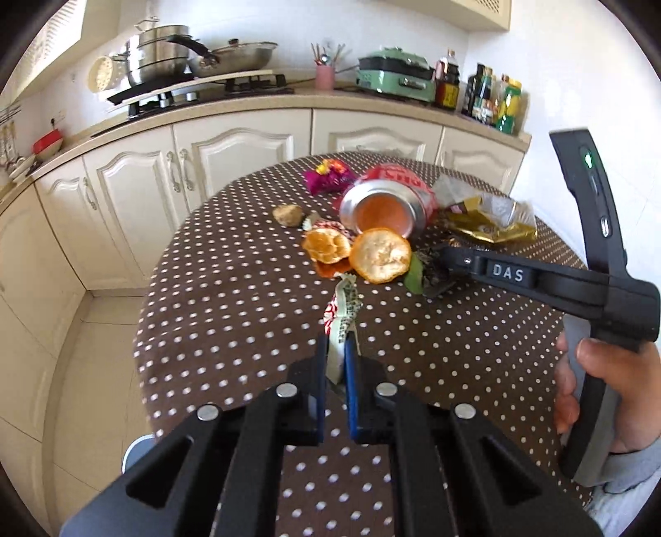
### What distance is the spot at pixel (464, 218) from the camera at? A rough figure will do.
8 in

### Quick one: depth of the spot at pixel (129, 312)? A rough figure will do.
37 in

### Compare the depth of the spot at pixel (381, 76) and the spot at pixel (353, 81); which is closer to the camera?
the spot at pixel (381, 76)

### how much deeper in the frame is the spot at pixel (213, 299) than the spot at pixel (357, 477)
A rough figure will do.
3 in

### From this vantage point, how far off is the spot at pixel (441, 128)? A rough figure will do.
25 in

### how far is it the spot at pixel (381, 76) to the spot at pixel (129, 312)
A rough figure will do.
57 in

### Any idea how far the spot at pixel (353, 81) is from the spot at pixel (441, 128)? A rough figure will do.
22 in

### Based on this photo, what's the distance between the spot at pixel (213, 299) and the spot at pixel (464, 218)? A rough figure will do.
9 in

